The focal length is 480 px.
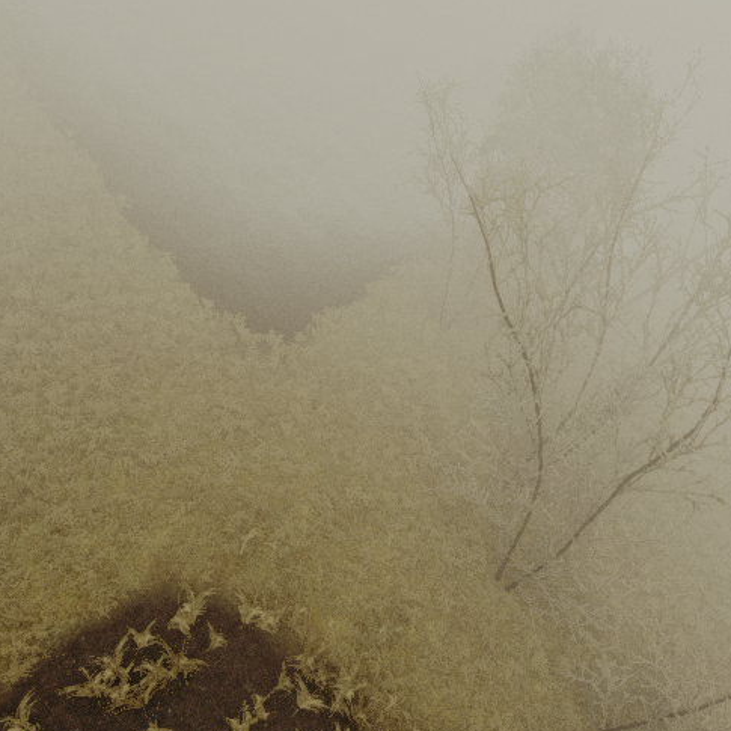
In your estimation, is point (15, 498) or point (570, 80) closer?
point (15, 498)

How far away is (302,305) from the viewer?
20.8 meters

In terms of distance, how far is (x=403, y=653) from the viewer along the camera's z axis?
12.9 m

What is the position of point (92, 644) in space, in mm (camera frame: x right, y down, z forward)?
(-6022, 6194, 11453)

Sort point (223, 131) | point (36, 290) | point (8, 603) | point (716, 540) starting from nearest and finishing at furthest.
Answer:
point (8, 603), point (36, 290), point (716, 540), point (223, 131)

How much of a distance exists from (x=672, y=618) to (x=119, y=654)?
16399mm

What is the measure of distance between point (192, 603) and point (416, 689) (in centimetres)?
592

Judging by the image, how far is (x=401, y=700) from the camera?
10.9 m

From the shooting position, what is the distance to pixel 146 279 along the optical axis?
19224 mm

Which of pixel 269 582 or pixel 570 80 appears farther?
pixel 570 80

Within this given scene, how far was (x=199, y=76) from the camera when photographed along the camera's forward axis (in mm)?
33400

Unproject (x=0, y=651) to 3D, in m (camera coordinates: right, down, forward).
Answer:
(-7.62, 6.01, 10.99)

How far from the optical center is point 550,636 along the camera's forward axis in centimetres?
1415

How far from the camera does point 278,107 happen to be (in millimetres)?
33766

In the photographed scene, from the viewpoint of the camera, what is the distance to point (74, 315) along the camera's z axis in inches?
672

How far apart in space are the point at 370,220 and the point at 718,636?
78.2ft

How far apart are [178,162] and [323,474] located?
18883 millimetres

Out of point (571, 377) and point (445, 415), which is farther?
point (571, 377)

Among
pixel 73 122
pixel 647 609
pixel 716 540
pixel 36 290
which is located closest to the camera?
pixel 647 609

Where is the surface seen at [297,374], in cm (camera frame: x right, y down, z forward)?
(-241, 30, 1791)

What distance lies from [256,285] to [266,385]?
5615mm

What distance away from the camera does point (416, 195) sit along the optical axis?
31.1 meters
